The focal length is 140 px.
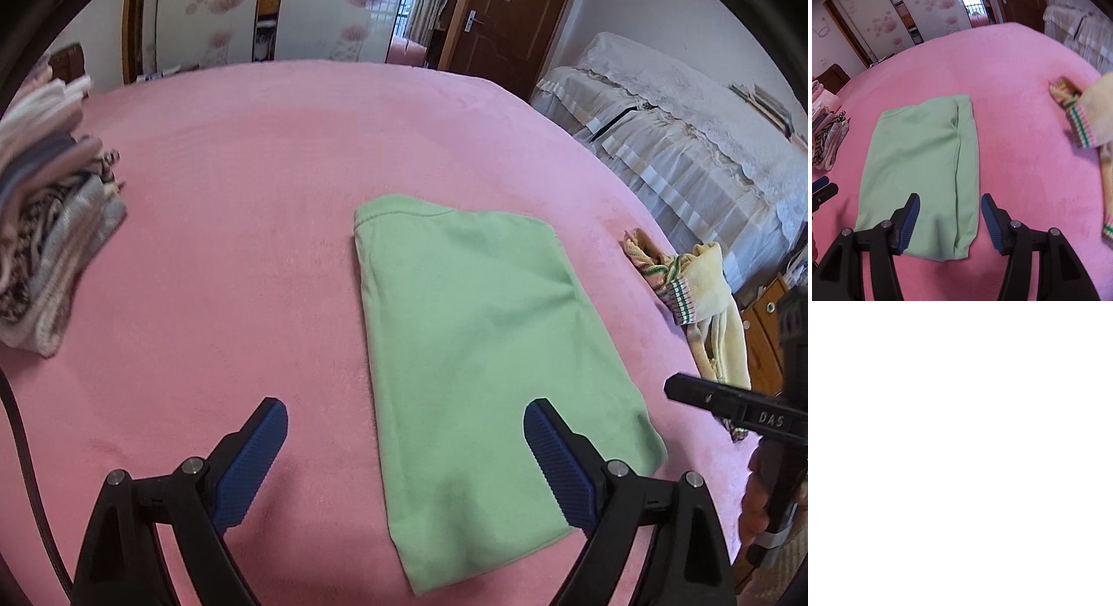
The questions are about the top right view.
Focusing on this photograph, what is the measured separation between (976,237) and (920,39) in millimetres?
2217

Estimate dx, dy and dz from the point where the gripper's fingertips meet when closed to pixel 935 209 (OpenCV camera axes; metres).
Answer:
(-0.027, 0.035, 0.052)

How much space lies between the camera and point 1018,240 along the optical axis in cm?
6.0

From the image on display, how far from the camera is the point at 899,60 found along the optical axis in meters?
0.82

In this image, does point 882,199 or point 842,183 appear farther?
point 842,183

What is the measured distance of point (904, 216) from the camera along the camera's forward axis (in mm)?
79

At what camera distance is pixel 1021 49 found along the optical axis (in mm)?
402

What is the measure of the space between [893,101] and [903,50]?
1.84 meters

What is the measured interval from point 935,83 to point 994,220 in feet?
1.31

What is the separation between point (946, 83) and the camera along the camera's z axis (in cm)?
36.3

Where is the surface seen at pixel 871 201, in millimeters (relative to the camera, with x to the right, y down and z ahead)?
(-169, 94, 212)

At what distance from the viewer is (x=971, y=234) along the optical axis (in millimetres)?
151

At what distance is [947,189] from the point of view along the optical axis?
0.19 metres

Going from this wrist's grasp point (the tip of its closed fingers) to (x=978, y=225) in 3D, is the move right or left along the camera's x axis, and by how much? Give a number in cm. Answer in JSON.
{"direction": "right", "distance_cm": 3.1}

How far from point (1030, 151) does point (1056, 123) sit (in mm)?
81

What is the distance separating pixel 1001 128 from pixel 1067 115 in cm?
11.5

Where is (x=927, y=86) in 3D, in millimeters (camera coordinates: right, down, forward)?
(-101, -193, 386)

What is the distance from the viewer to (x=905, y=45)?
1491 millimetres

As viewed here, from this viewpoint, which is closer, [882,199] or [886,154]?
[882,199]

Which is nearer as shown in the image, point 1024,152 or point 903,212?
point 903,212

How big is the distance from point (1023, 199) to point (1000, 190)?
0.111 feet

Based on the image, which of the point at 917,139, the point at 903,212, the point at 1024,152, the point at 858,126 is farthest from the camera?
the point at 858,126

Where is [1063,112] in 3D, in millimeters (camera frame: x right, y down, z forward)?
(191, -74, 212)

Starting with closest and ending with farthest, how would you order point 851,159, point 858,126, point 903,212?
1. point 903,212
2. point 851,159
3. point 858,126

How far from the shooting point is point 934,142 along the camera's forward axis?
9.53 inches

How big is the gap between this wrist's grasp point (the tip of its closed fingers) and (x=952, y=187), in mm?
65

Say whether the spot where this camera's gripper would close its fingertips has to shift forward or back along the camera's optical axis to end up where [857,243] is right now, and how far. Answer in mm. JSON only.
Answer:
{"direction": "back", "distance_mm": 75}
